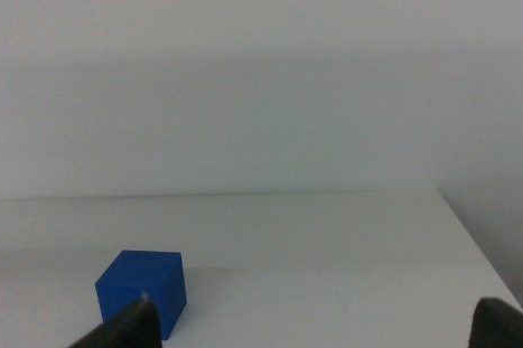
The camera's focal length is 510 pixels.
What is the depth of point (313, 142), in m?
0.638
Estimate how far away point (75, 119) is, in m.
0.616
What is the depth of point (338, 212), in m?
0.606
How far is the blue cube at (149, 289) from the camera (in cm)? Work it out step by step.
True span ≈ 7.3 cm
Edge pixels: (102, 274), (186, 301)
Span in pixels = √((186 - 102)² + (301 - 274)²) = 88 px
Distance from the camera = focal length × true span / span in pixels = 510 × 7.3 / 88 = 42.3 cm
